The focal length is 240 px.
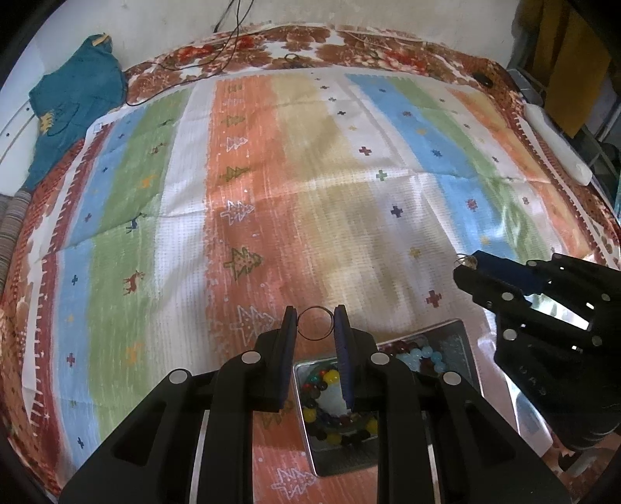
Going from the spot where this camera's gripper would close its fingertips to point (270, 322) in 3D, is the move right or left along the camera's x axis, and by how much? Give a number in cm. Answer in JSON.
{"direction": "left", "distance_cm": 4.2}

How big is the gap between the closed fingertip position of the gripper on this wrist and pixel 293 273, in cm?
11.7

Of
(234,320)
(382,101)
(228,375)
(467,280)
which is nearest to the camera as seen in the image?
(228,375)

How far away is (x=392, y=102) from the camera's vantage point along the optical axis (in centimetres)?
42.0

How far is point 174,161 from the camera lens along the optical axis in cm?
30.2

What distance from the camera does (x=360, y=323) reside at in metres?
0.23

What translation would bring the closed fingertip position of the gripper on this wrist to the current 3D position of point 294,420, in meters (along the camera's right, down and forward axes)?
(-0.018, 0.113, 0.047)

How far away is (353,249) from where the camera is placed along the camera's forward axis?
25.9 cm

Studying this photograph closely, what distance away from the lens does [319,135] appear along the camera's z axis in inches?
13.33

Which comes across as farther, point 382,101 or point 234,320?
point 382,101

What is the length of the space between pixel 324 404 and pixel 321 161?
29.3 centimetres

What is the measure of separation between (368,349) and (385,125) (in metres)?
0.40

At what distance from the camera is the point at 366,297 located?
9.34 inches

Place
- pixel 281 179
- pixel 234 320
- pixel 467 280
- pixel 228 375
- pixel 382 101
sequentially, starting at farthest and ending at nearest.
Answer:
pixel 382 101, pixel 281 179, pixel 234 320, pixel 467 280, pixel 228 375

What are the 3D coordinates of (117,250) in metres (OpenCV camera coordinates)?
(-0.256, -0.007, 0.233)

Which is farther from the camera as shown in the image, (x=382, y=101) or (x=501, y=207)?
(x=382, y=101)

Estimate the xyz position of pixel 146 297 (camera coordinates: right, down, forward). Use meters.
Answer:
(-0.186, 0.047, 0.213)

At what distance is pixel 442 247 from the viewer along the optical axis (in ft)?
0.86

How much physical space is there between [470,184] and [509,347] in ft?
1.12

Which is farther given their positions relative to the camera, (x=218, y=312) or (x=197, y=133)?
(x=197, y=133)

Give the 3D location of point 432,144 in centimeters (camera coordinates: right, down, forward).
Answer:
(21.5, -20.3, 36.1)

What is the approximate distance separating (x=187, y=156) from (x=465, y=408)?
1.332 ft

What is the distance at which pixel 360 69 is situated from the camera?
507mm

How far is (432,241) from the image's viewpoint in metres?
0.27

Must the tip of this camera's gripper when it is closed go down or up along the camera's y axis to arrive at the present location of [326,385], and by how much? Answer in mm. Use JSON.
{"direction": "down", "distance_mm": 79}

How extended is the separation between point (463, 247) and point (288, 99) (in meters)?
0.40

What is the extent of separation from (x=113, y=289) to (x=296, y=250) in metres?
0.23
